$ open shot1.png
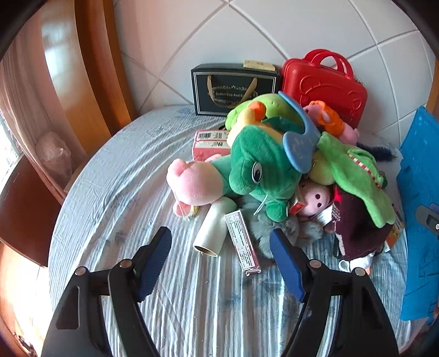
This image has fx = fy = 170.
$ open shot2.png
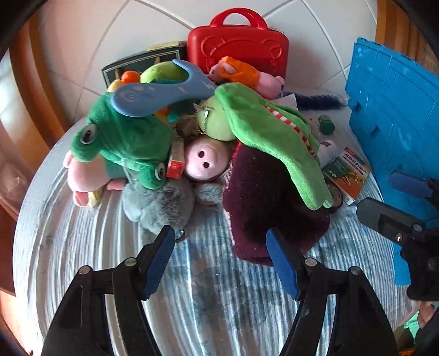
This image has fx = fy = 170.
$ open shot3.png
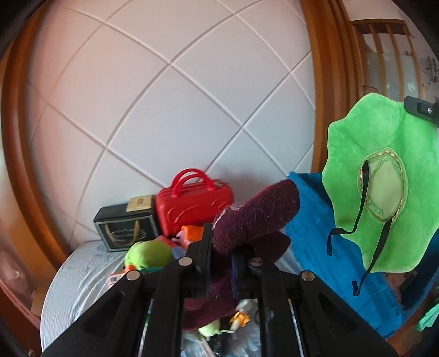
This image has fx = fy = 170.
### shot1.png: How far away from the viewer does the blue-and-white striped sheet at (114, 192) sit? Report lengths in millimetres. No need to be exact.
361 mm

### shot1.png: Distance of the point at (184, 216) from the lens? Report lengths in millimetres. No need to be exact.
317 mm

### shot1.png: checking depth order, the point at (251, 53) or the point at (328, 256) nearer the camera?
the point at (328, 256)

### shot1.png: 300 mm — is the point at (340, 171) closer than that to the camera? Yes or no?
yes

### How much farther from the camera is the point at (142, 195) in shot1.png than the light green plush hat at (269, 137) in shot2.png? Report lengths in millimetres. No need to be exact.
230 mm

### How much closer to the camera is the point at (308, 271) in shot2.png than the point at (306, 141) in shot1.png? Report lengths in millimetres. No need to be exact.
135 mm

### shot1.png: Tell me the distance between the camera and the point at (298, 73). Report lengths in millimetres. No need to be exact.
339 mm

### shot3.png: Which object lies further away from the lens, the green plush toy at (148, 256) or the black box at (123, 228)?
the black box

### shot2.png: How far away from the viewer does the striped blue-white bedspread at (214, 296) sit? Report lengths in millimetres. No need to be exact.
173 mm

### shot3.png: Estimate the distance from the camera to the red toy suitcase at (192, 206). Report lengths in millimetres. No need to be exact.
571 mm

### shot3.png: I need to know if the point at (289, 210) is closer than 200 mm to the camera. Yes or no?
yes

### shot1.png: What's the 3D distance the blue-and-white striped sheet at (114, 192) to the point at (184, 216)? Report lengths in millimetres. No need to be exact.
200 mm

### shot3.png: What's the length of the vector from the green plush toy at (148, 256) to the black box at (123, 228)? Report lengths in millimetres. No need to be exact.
229 mm

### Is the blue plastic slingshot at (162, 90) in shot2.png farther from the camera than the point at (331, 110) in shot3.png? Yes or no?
no

